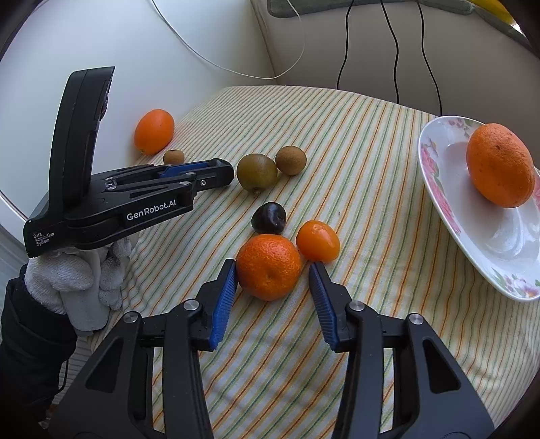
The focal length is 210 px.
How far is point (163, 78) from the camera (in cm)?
26.6
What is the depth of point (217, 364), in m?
0.100
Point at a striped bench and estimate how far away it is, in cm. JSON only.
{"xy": [354, 142], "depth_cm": 17.9}
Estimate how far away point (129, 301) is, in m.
0.139
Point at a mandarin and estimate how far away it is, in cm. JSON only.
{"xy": [268, 266], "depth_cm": 10.2}
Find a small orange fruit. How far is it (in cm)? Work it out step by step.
Pixel: (318, 240)
Opposite edges: (295, 237), (340, 246)
Apparent size = √((340 − 295)² + (246 − 237)²) = 46 px
True size ≈ 2.7 cm
Distance from the camera = focal length × true size ÷ apparent size = 210 × 2.7 ÷ 46 = 12.3 cm
